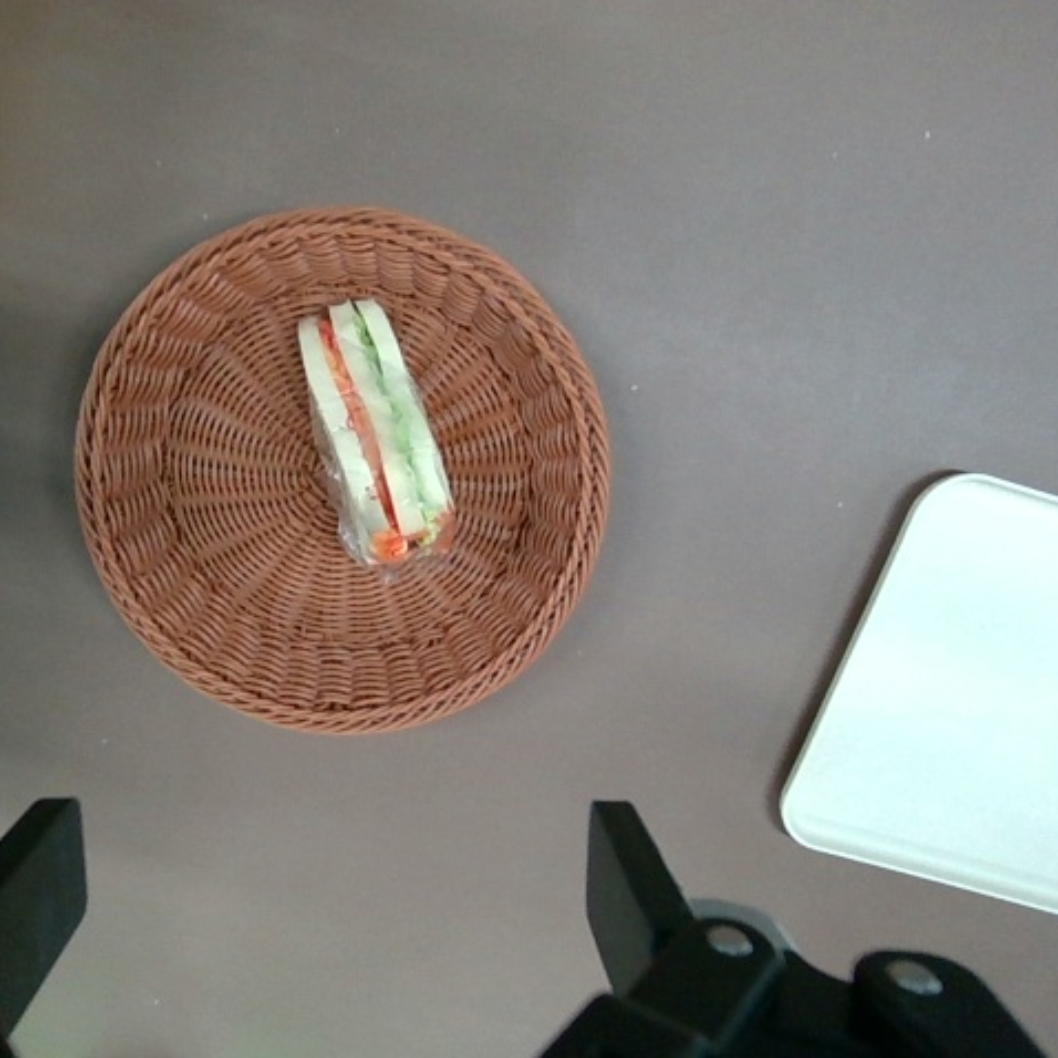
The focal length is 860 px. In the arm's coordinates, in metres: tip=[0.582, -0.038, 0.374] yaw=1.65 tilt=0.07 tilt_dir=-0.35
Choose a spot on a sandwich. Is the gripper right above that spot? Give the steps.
Sandwich: at (375, 439)
Going straight down, the gripper lands at: (393, 523)
Gap right in the image ≈ -0.009 m
Gap up in the image ≈ 0.040 m
Image right, in the arm's axes = (cos(yaw), sin(yaw)) = (cos(1.65), sin(1.65)) = (-0.079, 0.997)
Image up, in the arm's axes = (-sin(yaw), cos(yaw)) = (-0.997, -0.079)
Move = gap right · image right + gap up · image up = -0.009 · (-0.079, 0.997) + 0.040 · (-0.997, -0.079) = (-0.039, -0.012) m
Goal = tip + move = (0.582, -0.038) + (-0.039, -0.012) = (0.543, -0.050) m
Length of the move = √((-0.039)² + (-0.012)²) = 0.041 m
Lined up (within 0.02 m)? 0.041 ≥ 0.02, so no
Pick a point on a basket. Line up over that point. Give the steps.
Basket: at (169, 541)
Going straight down, the gripper lands at: (393, 523)
Gap right in the image ≈ -0.140 m
Gap up in the image ≈ -0.029 m
Image right, in the arm's axes = (cos(yaw), sin(yaw)) = (cos(1.65), sin(1.65)) = (-0.079, 0.997)
Image up, in the arm's axes = (-sin(yaw), cos(yaw)) = (-0.997, -0.079)
Move = gap right · image right + gap up · image up = -0.140 · (-0.079, 0.997) + (-0.029) · (-0.997, -0.079) = (0.040, -0.137) m
Goal = tip + move = (0.582, -0.038) + (0.040, -0.137) = (0.622, -0.175) m
Length of the move = √(0.040² + (-0.137)²) = 0.143 m
Already lined up (within 0.02 m)? 0.143 ≥ 0.02, so no
